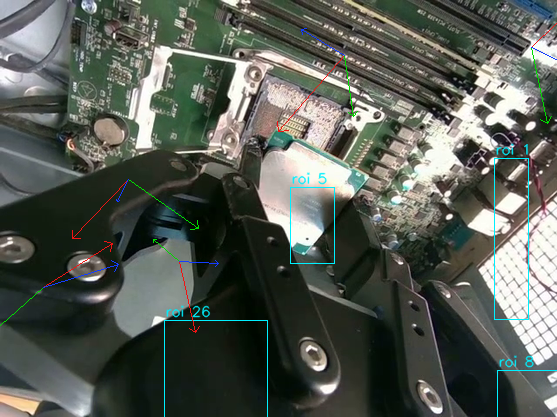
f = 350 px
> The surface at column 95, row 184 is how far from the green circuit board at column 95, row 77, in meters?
0.168 meters
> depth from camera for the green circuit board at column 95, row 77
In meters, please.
0.215 meters
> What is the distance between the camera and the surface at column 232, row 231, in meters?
0.096 meters
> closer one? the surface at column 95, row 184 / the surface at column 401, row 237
The surface at column 95, row 184
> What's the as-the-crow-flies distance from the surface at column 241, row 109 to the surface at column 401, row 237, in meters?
0.166 meters
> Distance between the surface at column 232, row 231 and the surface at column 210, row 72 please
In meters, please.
0.149 meters
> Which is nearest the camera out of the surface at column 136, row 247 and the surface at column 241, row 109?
The surface at column 136, row 247
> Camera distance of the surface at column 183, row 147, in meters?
0.241 meters
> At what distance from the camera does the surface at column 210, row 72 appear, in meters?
0.212 meters
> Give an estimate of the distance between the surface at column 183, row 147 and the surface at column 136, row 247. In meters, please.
0.151 meters
